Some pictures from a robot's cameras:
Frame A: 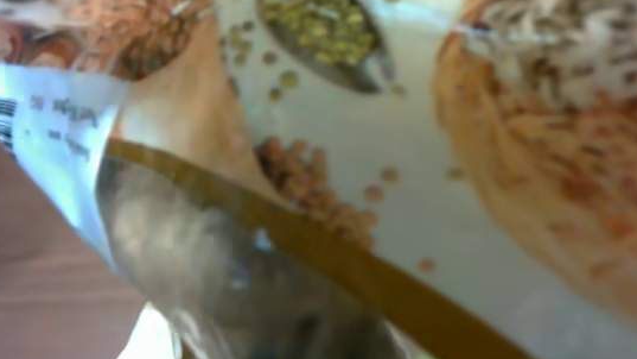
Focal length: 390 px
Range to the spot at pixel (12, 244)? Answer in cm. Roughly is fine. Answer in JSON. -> {"value_cm": 41}
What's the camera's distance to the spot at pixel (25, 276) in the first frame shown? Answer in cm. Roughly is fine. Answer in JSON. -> {"value_cm": 40}
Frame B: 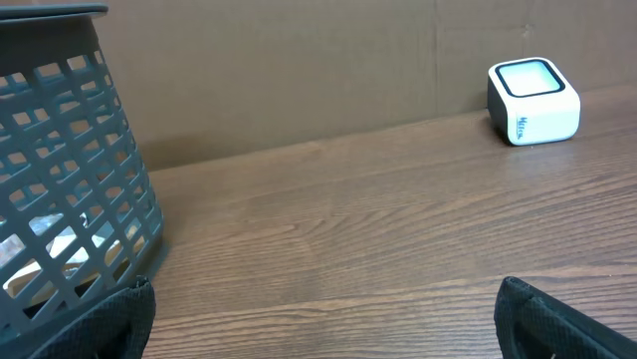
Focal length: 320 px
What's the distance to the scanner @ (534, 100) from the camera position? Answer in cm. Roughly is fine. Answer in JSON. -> {"value_cm": 43}
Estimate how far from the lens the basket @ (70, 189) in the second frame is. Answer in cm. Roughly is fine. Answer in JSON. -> {"value_cm": 26}
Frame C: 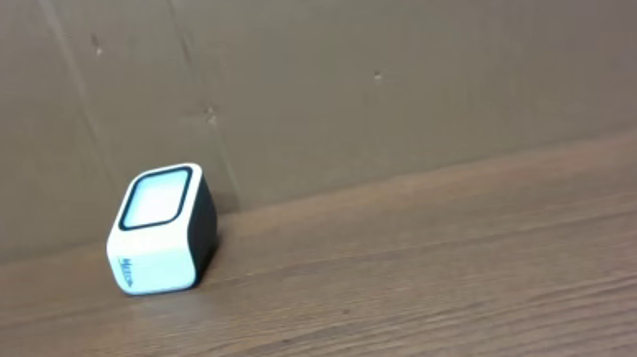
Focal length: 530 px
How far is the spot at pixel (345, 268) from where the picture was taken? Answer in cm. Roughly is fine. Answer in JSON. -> {"value_cm": 48}
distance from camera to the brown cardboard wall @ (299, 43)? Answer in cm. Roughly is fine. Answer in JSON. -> {"value_cm": 59}
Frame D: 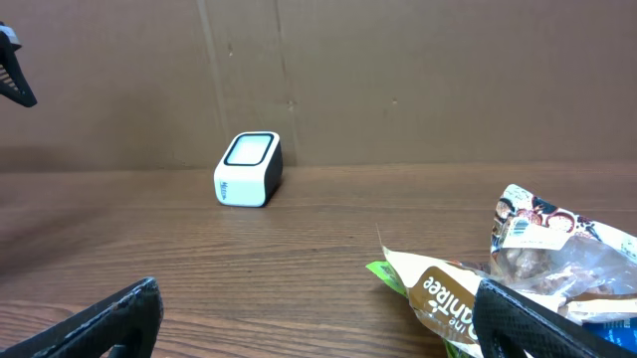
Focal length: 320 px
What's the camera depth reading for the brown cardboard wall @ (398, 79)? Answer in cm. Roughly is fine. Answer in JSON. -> {"value_cm": 56}
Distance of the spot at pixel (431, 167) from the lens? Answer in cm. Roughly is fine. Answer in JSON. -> {"value_cm": 59}
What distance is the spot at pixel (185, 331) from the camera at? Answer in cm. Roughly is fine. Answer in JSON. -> {"value_cm": 32}
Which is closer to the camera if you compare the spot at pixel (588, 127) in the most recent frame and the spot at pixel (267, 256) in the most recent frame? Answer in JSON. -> {"value": "spot at pixel (267, 256) in the most recent frame"}
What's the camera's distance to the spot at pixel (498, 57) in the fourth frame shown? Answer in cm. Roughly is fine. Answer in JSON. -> {"value_cm": 52}
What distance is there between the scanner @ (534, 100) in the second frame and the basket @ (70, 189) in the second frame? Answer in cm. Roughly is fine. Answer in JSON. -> {"value_cm": 54}
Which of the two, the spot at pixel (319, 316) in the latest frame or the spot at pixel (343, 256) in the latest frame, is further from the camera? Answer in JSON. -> {"value": "spot at pixel (343, 256) in the latest frame"}
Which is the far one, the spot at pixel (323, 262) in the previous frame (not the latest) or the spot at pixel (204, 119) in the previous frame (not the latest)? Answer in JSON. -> {"value": "spot at pixel (204, 119) in the previous frame (not the latest)"}
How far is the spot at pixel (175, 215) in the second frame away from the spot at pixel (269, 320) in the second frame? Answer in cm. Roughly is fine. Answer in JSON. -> {"value_cm": 28}
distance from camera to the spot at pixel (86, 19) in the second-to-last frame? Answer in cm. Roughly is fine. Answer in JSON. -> {"value_cm": 59}
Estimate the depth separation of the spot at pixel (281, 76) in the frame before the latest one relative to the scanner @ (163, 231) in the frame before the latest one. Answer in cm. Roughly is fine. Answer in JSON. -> {"value_cm": 10}
